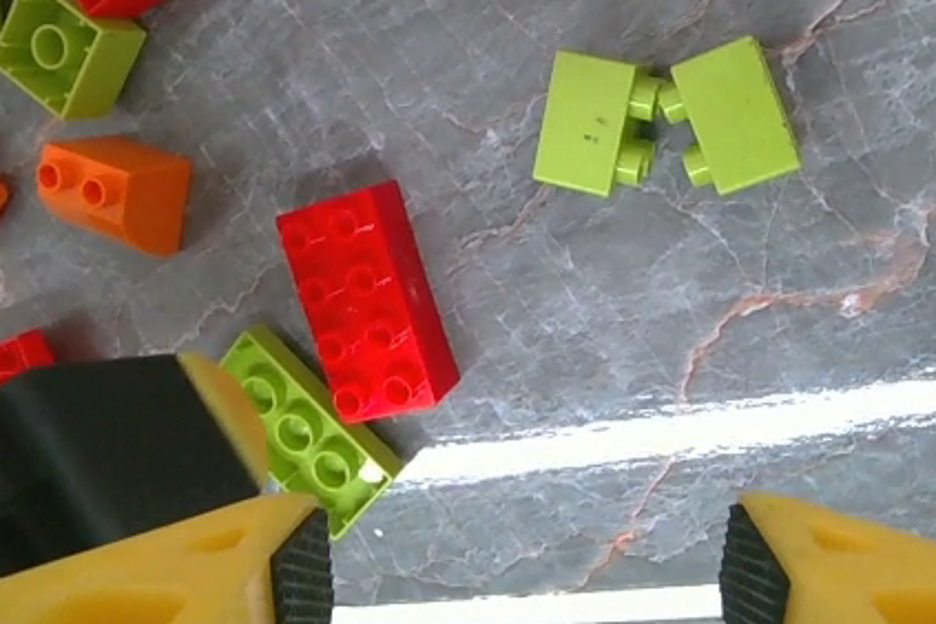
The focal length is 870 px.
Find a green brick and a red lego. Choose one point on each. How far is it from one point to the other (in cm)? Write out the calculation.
Green brick: pixel (67, 58), depth: about 25.2 cm
Red lego: pixel (359, 271), depth: about 23.8 cm
Difference in the image plane: about 10.8 cm
Depth difference = 25.2 - 23.8 = 1.4 cm
Total distance = sqrt(difference in the image plane^2 + depth difference^2) = sqrt(10.8^2 + 1.4^2) = 10.9 cm
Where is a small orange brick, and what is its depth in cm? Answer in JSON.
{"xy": [118, 186], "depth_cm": 24.8}
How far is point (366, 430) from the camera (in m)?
0.26
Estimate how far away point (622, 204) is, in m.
0.23
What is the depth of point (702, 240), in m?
0.23
